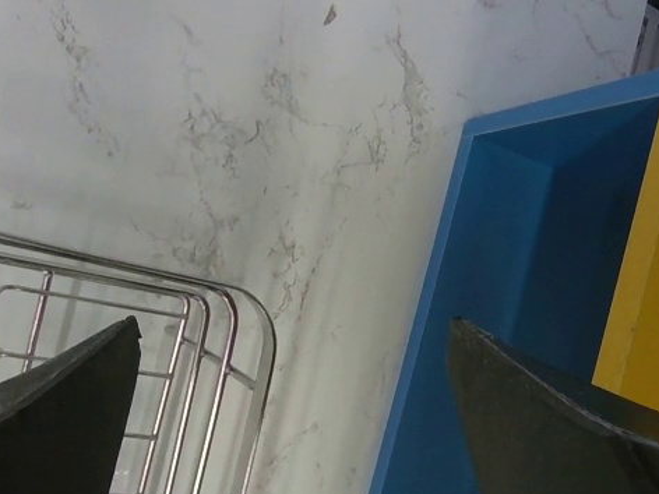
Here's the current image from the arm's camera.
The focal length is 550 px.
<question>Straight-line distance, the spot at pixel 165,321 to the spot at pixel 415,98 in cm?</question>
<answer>19</answer>
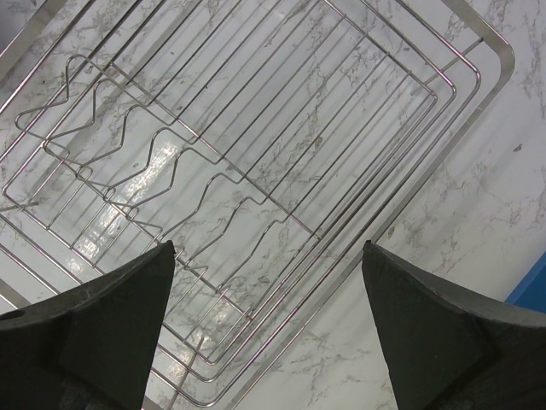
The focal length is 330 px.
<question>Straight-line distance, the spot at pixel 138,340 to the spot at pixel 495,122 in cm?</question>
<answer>42</answer>
